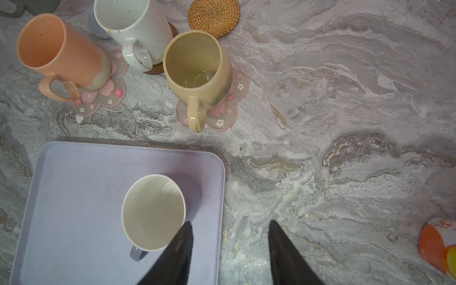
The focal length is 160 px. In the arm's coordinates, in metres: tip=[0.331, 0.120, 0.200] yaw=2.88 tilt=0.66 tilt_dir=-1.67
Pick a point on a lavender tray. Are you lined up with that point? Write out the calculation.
Lavender tray: pixel (74, 197)
Going straight down, the gripper lands at: (241, 191)
Error right in the image ≈ -0.322 m
Error up in the image ≈ -0.014 m
Image right, in the arm's axes = (cos(yaw), sin(yaw)) = (cos(2.88), sin(2.88)) = (-0.966, 0.259)
Image up, in the arm's axes = (-sin(yaw), cos(yaw)) = (-0.259, -0.966)
Move = error right × image right + error up × image up = -0.322 × (-0.966, 0.259) + (-0.014) × (-0.259, -0.966) = (0.315, -0.070) m
New position = tip + move = (0.331, 0.120) + (0.315, -0.070) = (0.646, 0.050) m
Distance to move = √(0.315² + (-0.070)²) = 0.323 m
Lined up (within 0.02 m)? 0.323 ≥ 0.02, so no
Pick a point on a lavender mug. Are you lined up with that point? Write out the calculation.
Lavender mug: pixel (153, 212)
Going straight down, the gripper lands at: (241, 191)
Error right in the image ≈ -0.138 m
Error up in the image ≈ -0.028 m
Image right, in the arm's axes = (cos(yaw), sin(yaw)) = (cos(2.88), sin(2.88)) = (-0.966, 0.259)
Image up, in the arm's axes = (-sin(yaw), cos(yaw)) = (-0.259, -0.966)
Move = error right × image right + error up × image up = -0.138 × (-0.966, 0.259) + (-0.028) × (-0.259, -0.966) = (0.141, -0.009) m
New position = tip + move = (0.331, 0.120) + (0.141, -0.009) = (0.472, 0.111) m
Distance to move = √(0.141² + (-0.009)²) = 0.141 m
Lined up (within 0.02 m)? 0.141 ≥ 0.02, so no
